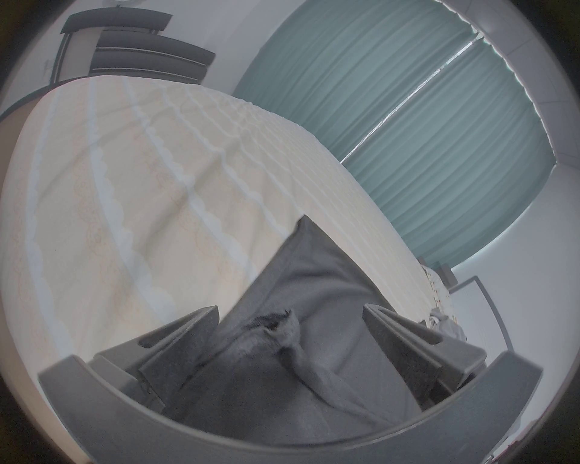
How far off is point column 302, row 229 from whoever took this picture? Report lengths in cm. No need to be exact.
Approx. 23 centimetres.
What's the range from the camera to point column 253, row 324? Report lengths in cm. No need to be exact.
Approx. 11 centimetres.
Which one is less deep in the scene, point column 192, row 130 or point column 180, row 281?
Point column 180, row 281.
Distance to point column 178, row 122 exceeds distance to point column 272, row 313 by how much? Report lengths in cm. No need to be exact.
Approx. 6 centimetres.
Give me the depth of point column 159, row 206. Report lengths in cm. No need to be exact.
Approx. 11 centimetres.
How far do you reckon point column 180, row 281 is from point column 253, row 324? Report lengths in cm. No need to be exact.
Approx. 6 centimetres.
